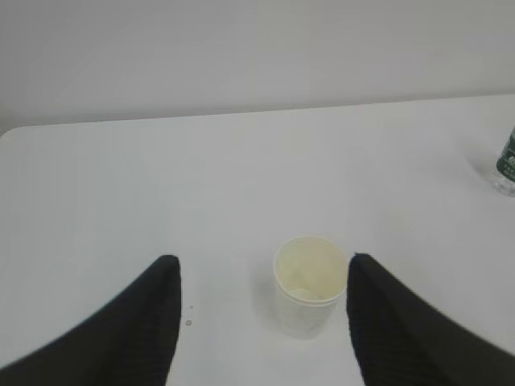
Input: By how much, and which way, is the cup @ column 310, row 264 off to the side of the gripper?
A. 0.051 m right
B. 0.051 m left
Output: A.
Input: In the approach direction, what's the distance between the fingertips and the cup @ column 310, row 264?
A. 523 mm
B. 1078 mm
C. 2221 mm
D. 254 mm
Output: D.
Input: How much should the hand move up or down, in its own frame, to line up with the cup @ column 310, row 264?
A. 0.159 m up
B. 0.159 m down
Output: B.
